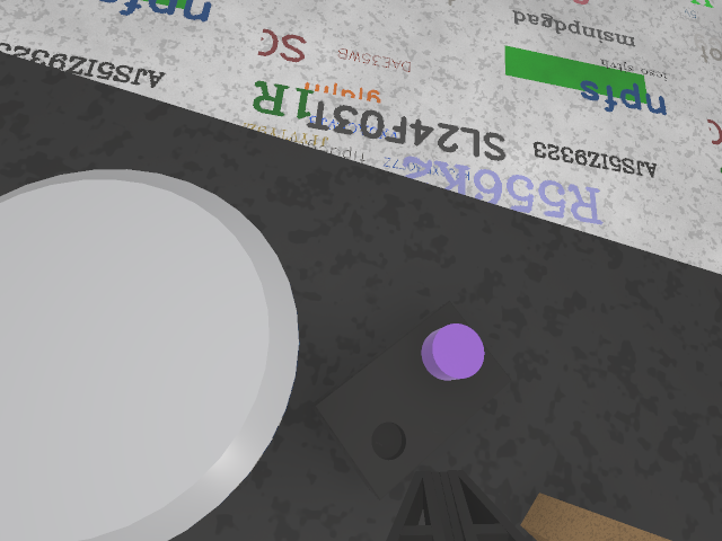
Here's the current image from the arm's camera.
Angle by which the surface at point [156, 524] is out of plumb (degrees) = 45°
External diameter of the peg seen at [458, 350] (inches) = 0.8in
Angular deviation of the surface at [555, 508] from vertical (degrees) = 0°
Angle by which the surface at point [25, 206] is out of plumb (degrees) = 90°
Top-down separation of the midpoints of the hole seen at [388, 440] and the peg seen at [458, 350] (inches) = 1.6in
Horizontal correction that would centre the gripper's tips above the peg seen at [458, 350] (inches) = 1.8in
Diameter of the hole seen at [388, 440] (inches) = 0.5in
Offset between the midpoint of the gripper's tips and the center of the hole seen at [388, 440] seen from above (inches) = 0.3in
